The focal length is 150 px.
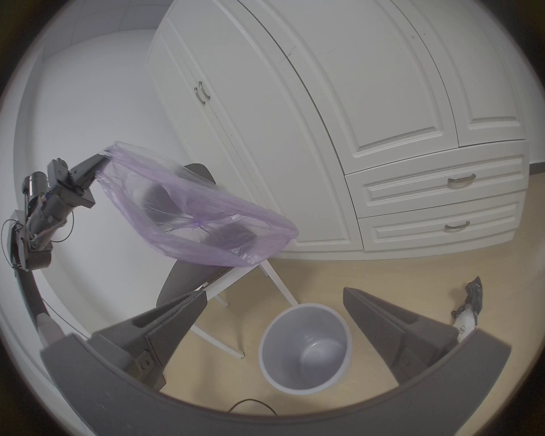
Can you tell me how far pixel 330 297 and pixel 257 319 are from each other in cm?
37.4

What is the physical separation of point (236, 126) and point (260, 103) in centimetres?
15.5

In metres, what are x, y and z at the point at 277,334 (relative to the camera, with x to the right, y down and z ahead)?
(0.015, 0.336, 0.358)

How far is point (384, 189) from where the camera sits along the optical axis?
415 mm

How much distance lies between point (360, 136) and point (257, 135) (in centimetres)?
38.0

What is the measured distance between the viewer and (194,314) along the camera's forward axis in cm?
7.0

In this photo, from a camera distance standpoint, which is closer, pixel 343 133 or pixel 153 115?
pixel 343 133

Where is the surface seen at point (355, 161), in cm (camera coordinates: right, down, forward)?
(27.2, -18.5, 42.4)

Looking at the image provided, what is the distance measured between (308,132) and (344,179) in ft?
0.669

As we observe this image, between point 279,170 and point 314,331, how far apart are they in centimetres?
61.1

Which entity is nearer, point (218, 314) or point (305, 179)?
point (305, 179)

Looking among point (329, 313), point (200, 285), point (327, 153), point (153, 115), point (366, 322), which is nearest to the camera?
point (366, 322)

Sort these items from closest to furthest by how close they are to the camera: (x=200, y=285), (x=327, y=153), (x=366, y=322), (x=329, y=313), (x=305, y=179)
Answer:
(x=366, y=322)
(x=329, y=313)
(x=200, y=285)
(x=327, y=153)
(x=305, y=179)

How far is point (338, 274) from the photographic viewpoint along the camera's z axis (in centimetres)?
66.2

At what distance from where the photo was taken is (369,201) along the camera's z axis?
0.469 metres

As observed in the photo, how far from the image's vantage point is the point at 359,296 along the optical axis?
0.239ft

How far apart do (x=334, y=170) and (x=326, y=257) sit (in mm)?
487

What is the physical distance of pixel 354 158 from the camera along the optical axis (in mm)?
420

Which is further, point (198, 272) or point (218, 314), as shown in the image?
point (218, 314)

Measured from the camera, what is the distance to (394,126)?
300mm

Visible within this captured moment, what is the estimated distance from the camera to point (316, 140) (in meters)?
0.452

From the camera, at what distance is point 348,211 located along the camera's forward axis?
53.9cm

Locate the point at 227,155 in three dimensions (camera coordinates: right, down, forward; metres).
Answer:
(-0.224, -0.317, 0.682)
